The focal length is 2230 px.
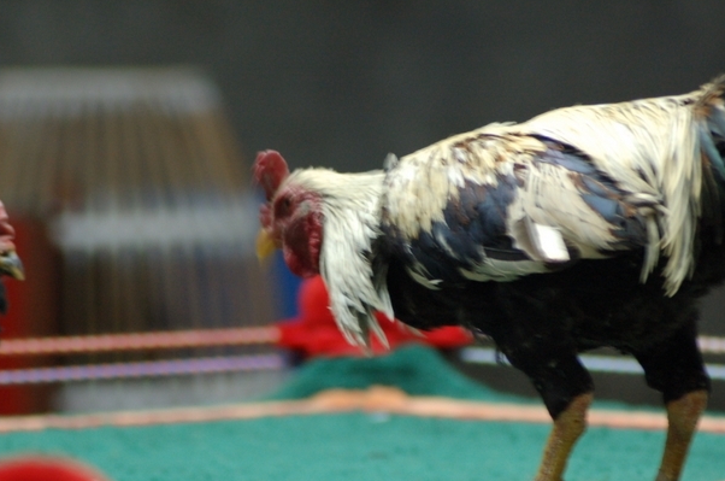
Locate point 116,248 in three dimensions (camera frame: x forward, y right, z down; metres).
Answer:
(11.38, -1.26, 0.04)

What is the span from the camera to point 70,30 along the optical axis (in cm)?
1450

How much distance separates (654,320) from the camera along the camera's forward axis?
16.6 ft

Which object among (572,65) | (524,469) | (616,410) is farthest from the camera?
(572,65)

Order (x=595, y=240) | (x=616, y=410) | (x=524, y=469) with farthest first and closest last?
(x=616, y=410) > (x=524, y=469) > (x=595, y=240)

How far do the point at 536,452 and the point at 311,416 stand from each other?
6.64 feet

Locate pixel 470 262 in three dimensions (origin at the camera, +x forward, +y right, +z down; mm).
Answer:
(4952, 239, 48)

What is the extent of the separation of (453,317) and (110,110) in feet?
22.3

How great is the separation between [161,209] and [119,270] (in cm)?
52

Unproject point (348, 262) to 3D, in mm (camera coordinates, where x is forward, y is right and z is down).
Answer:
(5445, -34, 53)

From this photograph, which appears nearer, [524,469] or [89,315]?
[524,469]

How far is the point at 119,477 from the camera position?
7338 millimetres

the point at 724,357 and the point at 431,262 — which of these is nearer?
the point at 431,262

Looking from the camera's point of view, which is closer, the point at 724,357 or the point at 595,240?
the point at 595,240

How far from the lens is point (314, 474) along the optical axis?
293 inches

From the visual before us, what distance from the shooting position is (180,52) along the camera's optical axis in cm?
1454

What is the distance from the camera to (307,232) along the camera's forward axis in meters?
5.81

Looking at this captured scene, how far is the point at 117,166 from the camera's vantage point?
12.0 metres

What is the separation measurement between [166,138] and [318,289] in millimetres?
1839

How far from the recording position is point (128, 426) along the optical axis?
398 inches

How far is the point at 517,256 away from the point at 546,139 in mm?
423

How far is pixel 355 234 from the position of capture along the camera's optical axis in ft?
17.9

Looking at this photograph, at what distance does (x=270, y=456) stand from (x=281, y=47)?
6581 mm
